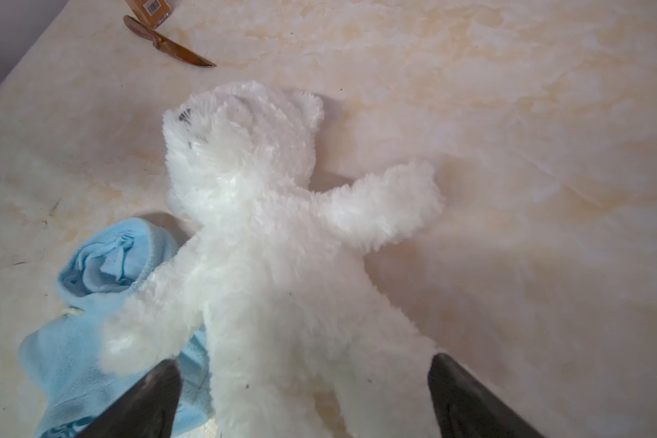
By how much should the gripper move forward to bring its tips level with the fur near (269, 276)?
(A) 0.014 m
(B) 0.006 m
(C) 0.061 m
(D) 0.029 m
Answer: (C)
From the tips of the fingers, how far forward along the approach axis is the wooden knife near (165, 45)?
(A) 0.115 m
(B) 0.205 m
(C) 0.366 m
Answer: (C)
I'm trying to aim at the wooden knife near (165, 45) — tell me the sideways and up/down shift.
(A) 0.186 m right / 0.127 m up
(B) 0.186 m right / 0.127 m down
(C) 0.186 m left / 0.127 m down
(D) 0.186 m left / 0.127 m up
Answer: (D)
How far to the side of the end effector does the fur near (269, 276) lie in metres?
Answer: 0.018 m left
